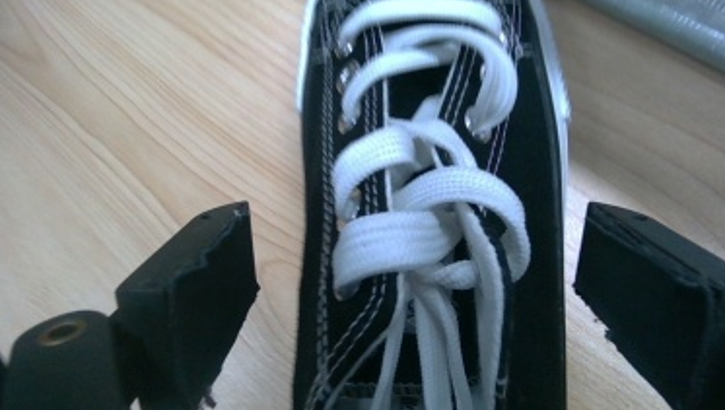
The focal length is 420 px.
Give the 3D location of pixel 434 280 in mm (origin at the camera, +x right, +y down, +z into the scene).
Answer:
(15, 16, 90)

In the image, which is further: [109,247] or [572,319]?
[109,247]

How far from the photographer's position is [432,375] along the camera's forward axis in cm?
9.3

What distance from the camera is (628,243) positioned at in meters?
0.07

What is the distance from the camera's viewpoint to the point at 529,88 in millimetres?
118

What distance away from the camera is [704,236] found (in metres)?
0.14

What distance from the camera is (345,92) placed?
0.381 feet

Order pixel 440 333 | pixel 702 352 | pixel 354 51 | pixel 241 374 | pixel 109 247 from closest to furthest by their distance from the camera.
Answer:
pixel 702 352 → pixel 440 333 → pixel 354 51 → pixel 241 374 → pixel 109 247

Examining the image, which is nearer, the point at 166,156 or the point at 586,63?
the point at 586,63

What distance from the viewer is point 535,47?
0.405 ft

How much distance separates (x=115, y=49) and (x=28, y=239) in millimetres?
100

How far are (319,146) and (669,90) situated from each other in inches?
5.34

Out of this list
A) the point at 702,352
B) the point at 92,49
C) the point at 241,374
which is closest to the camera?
the point at 702,352

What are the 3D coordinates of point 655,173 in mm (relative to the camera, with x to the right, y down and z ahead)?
(106, -11, 147)

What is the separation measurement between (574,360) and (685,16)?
0.14 meters

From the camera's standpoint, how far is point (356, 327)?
9.0 centimetres

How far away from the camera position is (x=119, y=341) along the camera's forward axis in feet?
0.21

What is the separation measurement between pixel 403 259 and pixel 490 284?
0.02m

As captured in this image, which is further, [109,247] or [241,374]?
[109,247]

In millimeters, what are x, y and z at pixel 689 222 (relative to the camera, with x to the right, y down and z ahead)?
(113, 6, 141)

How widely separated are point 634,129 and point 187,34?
20.4 centimetres

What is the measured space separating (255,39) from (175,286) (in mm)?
163

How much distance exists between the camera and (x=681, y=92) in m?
0.15
